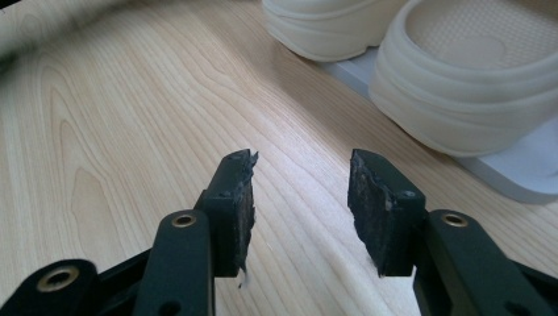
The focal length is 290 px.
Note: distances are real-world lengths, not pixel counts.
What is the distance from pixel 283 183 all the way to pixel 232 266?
101mm

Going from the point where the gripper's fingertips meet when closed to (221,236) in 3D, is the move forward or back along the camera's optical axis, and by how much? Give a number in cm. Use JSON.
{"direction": "back", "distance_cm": 3.8}

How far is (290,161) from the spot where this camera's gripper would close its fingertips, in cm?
7.1

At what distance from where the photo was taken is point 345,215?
159mm

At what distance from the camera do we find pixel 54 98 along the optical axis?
252mm

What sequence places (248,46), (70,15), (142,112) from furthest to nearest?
(70,15), (248,46), (142,112)

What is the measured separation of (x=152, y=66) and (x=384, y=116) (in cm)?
20.2

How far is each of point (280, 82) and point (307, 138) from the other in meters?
0.058

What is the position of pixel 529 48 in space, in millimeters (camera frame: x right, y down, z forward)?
(131, -57, 148)

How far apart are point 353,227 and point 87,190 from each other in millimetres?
176

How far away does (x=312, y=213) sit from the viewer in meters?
0.162

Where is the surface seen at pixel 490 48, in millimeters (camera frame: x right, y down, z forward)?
(114, -59, 153)

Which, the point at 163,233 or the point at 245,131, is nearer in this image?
the point at 163,233

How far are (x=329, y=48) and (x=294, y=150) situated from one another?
74 mm

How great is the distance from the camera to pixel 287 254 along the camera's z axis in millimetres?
153

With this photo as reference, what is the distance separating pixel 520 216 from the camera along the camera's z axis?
0.479ft

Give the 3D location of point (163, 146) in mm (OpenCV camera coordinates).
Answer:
(-82, -8, 204)

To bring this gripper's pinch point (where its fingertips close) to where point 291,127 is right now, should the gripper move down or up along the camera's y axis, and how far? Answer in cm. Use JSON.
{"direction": "up", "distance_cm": 2.8}

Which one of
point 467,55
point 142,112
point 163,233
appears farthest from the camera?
point 142,112

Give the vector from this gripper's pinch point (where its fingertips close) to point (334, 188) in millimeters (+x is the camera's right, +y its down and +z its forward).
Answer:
(24, 12, 56)

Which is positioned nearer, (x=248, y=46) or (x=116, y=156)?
(x=116, y=156)

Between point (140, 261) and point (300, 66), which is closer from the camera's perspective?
point (140, 261)

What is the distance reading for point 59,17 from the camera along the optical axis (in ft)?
1.074

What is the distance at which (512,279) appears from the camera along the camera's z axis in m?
0.052

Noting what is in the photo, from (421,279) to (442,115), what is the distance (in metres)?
0.089

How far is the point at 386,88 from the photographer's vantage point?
0.150 meters

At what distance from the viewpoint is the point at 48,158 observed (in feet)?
0.704
